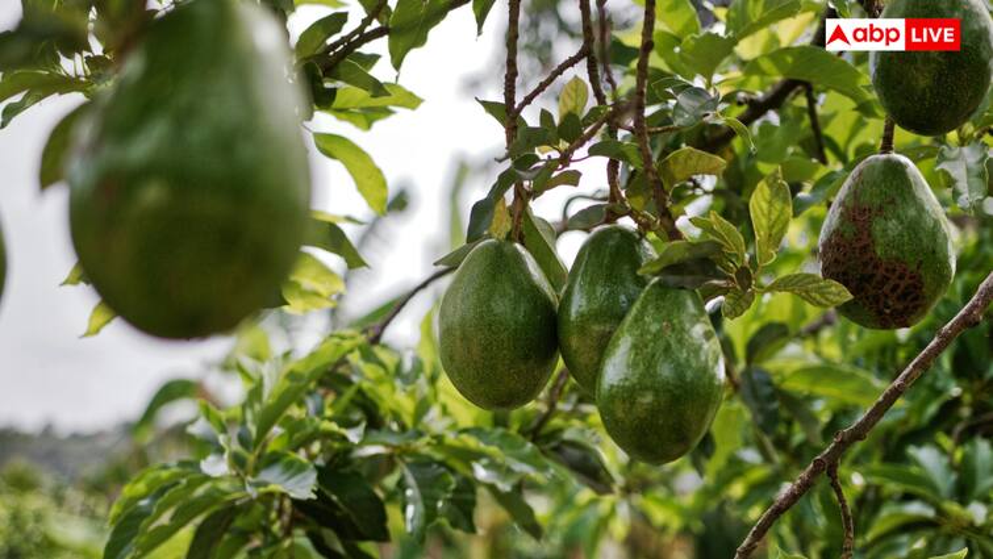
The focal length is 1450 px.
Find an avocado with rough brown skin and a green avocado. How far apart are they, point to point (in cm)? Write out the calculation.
Avocado with rough brown skin: at (887, 243), depth: about 99.3 cm
Green avocado: at (660, 376), depth: about 89.5 cm
Offset in the image plane: about 18.6 cm
Depth offset = 99.3 - 89.5 = 9.8 cm
Straight-line distance = sqrt(offset in the image plane^2 + depth offset^2) = sqrt(18.6^2 + 9.8^2) = 21.0 cm
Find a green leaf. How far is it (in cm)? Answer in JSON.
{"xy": [813, 70], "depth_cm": 118.1}
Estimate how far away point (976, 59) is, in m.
1.002
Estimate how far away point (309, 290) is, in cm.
134.9
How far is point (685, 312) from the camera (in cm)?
92.6
